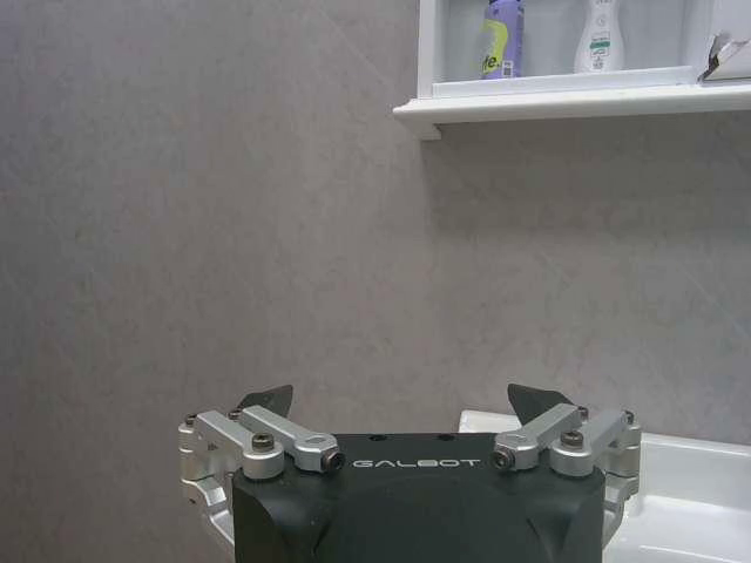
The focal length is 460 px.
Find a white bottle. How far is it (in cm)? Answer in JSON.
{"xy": [601, 47], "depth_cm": 48.3}
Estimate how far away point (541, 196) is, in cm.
57.7
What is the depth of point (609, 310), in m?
0.567
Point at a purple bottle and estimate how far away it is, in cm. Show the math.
Position in the image: (496, 32)
Edges: (487, 39), (521, 40)
Size in pixels = √((521 - 487)² + (40 - 39)²) = 34 px
Physical size ≈ 3.8 cm
Depth = focal length · physical size / size in pixels = 460 · 3.8 / 34 = 51.4 cm
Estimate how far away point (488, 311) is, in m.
0.613
